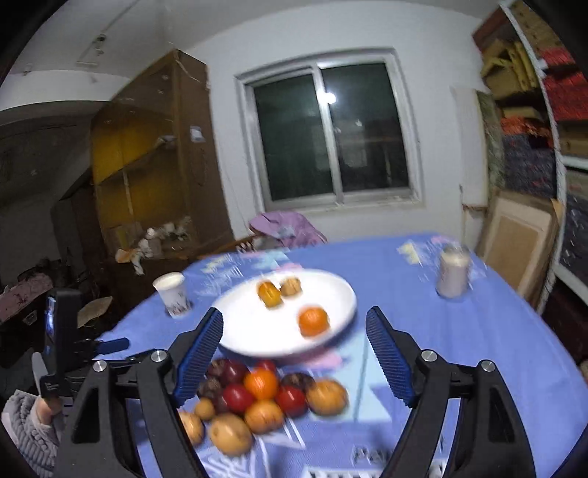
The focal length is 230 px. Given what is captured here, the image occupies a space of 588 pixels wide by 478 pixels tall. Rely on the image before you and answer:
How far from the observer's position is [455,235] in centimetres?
128.7

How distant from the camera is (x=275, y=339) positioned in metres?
0.33

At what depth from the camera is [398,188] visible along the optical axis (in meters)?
1.43

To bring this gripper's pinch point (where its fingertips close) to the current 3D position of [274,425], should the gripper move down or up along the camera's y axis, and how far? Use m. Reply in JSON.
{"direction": "down", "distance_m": 0.141}

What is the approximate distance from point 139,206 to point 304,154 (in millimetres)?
1513

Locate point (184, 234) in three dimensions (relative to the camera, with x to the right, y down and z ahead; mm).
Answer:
(-848, -126, 1586)

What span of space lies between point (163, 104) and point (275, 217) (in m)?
1.18

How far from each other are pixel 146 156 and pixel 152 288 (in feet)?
3.09

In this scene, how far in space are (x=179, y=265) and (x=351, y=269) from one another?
102.9cm

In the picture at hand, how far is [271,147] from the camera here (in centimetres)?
156.8

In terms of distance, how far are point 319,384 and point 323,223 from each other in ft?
4.48

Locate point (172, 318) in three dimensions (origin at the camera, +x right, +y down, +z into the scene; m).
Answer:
(-0.277, 0.152, 0.439)

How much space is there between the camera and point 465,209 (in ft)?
3.92

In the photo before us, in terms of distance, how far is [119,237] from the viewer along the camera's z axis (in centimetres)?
153.3

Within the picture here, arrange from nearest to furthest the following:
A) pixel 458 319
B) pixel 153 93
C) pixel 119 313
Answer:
pixel 458 319, pixel 153 93, pixel 119 313

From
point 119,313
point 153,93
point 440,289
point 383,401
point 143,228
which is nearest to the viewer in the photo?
point 383,401

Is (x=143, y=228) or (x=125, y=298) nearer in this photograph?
(x=125, y=298)

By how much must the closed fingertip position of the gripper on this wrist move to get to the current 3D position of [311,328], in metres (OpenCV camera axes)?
(0.022, 0.074, 0.183)

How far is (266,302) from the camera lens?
425 mm

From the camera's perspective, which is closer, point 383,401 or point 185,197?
point 383,401

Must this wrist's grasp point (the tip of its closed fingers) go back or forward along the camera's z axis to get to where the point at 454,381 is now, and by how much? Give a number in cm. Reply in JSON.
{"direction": "back", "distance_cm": 7.8}

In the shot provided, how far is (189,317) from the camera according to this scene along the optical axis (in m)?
0.44

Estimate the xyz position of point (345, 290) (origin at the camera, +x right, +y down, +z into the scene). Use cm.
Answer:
(9.0, 7.1, 39.4)

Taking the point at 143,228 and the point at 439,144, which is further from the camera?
the point at 143,228

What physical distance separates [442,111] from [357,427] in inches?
64.75

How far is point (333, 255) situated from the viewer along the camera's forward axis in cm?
63.0

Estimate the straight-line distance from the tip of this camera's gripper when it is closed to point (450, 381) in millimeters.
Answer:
93
